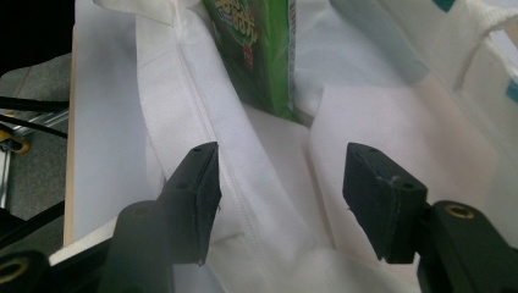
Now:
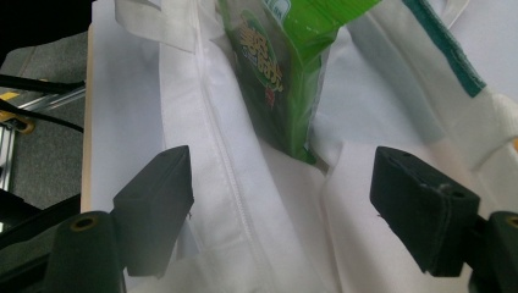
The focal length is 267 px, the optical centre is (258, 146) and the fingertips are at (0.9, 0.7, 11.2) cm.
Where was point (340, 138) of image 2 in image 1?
[320, 84]
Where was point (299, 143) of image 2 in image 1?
[282, 102]
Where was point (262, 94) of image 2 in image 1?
[241, 57]
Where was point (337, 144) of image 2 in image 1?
[318, 90]
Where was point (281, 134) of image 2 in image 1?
[263, 95]
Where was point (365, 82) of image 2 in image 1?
[346, 40]
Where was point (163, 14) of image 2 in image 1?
out of view
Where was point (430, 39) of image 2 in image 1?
out of view
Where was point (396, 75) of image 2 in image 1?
[374, 23]
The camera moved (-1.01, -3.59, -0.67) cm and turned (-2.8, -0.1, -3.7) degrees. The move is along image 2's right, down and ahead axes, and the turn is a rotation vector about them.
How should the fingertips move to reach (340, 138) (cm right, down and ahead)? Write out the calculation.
In image 1: (320, 84)
Lens distortion: small
Without the rotation = (320, 84) rotated by (2.8, 0.1, 3.7) degrees = (326, 74)
Parallax in y = 74 − 138 = -64 px
Pixels from centre = 74 − 146 = -72 px
Depth = (focal length × move down − pixels from centre × move ahead) / parallax = (267 × (-3.59) − (-72) × (-0.67)) / (-64) = (-958.53 − 48.24) / (-64) = -1006.77 / (-64) = 15.7 cm
Right of the camera = (x − centre x) × depth / focal length = (340 − 258) × 15.7 / 267 = 4.8 cm
Down from the camera = (y − centre y) × depth / focal length = (138 − 146) × 15.7 / 267 = -0.5 cm
Offset = (right, down, depth) − fingertips = (4.8, -0.5, 15.7) − (0.9, 0.7, 11.2) = (3.9, -1.2, 4.5) cm
Would the fingertips close on that exact spot? no
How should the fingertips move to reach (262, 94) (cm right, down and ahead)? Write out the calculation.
In image 1: (241, 57)
Lens distortion: small
Without the rotation = (241, 57) rotated by (2.8, 0.1, 3.7) degrees = (247, 41)
Parallax in y = 41 − 94 = -53 px
Pixels from centre = 41 − 146 = -105 px
Depth = (focal length × move down − pixels from centre × move ahead) / parallax = (267 × (-3.59) − (-105) × (-0.67)) / (-53) = (-958.53 − 70.35) / (-53) = -1028.88 / (-53) = 19.4 cm
Right of the camera = (x − centre x) × depth / focal length = (262 − 258) × 19.4 / 267 = 0.3 cm
Down from the camera = (y − centre y) × depth / focal length = (94 − 146) × 19.4 / 267 = -3.8 cm
Offset = (right, down, depth) − fingertips = (0.3, -3.8, 19.4) − (0.9, 0.7, 11.2) = (-0.6, -4.5, 8.2) cm
Would the fingertips close on that exact spot? no
